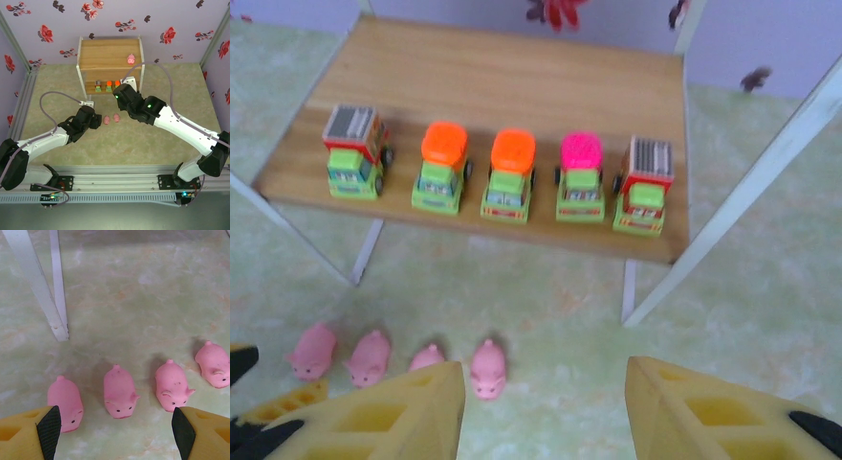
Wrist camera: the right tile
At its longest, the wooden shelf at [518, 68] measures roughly 11 inches.
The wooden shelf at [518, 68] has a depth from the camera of 12 inches.
